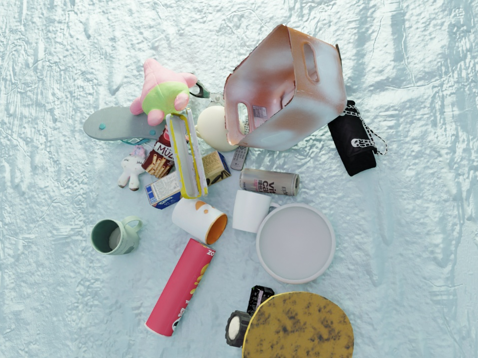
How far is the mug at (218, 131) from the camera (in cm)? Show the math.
Opposite edges: (208, 106), (225, 151)
Actual size ~ 11.7 cm
Size in pixels = sqrt((225 - 208)**2 + (151 - 106)**2) = 48 px
Focal length ~ 460 px
Distance from the camera = focal length * actual size / size in pixels = 460 * 11.7 / 48 = 112.1 cm
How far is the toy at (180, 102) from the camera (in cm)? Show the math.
Opposite edges: (171, 70), (150, 125)
Actual size ~ 15.2 cm
Size in pixels = sqrt((171 - 150)**2 + (125 - 70)**2) = 59 px
Distance from the camera = focal length * actual size / size in pixels = 460 * 15.2 / 59 = 118.5 cm
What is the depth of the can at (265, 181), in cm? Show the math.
Opposite edges: (239, 178), (299, 185)
Actual size ~ 14.1 cm
Size in pixels = sqrt((299 - 239)**2 + (185 - 178)**2) = 60 px
Distance from the camera = focal length * actual size / size in pixels = 460 * 14.1 / 60 = 108.1 cm
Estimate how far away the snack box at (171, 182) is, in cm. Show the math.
Opposite edges: (148, 199), (226, 161)
Actual size ~ 21.3 cm
Size in pixels = sqrt((226 - 148)**2 + (199 - 161)**2) = 87 px
Distance from the camera = focal length * actual size / size in pixels = 460 * 21.3 / 87 = 112.6 cm
